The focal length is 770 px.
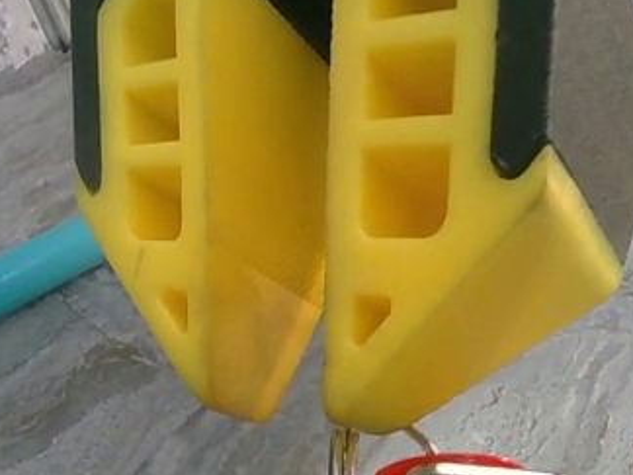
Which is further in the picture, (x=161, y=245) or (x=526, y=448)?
(x=526, y=448)

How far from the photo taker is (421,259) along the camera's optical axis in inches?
3.13

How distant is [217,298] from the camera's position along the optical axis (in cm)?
9.8

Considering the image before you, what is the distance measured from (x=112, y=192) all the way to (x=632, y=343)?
29.2 centimetres

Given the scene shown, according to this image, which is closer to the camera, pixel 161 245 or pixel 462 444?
pixel 161 245

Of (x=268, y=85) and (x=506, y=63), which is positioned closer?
(x=506, y=63)

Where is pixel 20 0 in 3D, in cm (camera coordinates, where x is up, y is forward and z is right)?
(25.7, 84.5, -32.2)

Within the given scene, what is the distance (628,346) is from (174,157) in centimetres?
29.0

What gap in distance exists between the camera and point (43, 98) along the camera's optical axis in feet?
2.363

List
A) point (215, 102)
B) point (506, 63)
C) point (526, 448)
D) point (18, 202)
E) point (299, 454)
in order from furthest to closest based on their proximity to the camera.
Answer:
point (18, 202) > point (299, 454) > point (526, 448) > point (215, 102) > point (506, 63)

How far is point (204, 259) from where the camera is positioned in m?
0.096

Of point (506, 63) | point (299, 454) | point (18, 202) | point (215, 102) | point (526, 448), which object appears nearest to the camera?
point (506, 63)

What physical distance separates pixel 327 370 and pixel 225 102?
0.038m

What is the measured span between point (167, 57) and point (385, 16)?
0.037 metres

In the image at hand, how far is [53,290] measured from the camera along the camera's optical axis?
469 mm

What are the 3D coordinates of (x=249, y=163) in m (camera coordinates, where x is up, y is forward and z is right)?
(0.010, 0.104, -0.009)

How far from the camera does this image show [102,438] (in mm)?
363

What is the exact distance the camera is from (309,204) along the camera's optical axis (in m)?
0.116

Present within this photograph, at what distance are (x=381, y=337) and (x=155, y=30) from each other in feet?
0.177

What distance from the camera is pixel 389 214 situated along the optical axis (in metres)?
0.087

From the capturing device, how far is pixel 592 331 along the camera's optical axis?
348mm

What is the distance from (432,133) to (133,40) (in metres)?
0.048

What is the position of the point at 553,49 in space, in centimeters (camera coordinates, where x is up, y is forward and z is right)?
(1.7, 7.2, 2.2)
